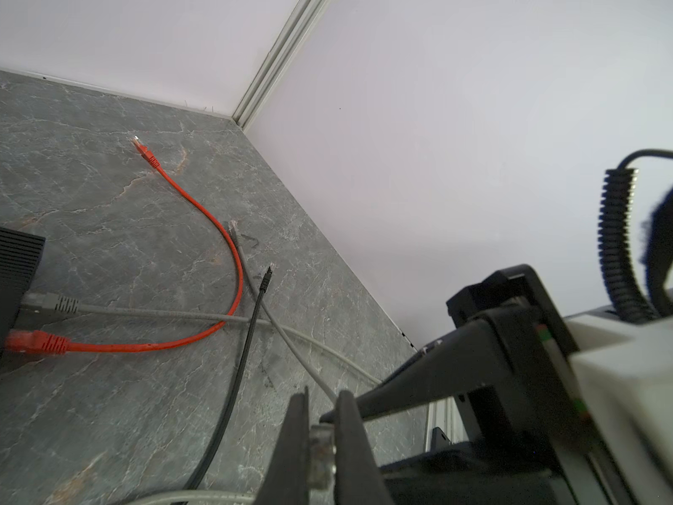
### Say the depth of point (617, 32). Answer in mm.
About 481 mm.

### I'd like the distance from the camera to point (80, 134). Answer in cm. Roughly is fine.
About 33 cm.

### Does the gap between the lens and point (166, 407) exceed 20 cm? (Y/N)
Y.

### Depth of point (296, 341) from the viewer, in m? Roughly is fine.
About 0.39 m.

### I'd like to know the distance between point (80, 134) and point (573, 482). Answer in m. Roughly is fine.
About 0.50 m.

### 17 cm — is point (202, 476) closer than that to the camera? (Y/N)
N.

